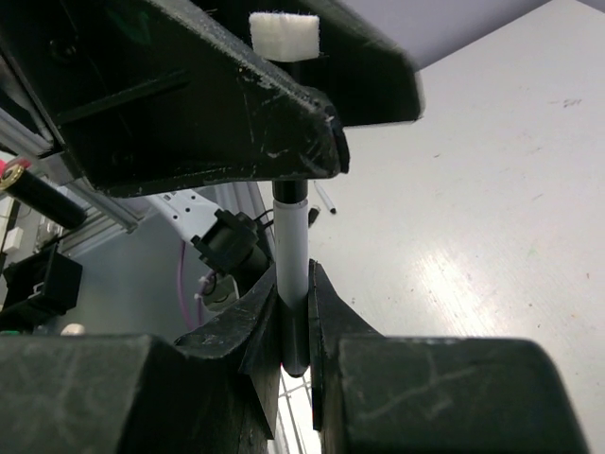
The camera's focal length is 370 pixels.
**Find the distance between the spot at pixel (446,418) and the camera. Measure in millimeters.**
30 millimetres.

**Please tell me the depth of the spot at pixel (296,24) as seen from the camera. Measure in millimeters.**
72 millimetres.

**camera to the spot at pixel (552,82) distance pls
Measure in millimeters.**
612 millimetres.

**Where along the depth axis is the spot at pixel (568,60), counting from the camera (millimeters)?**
624 millimetres.

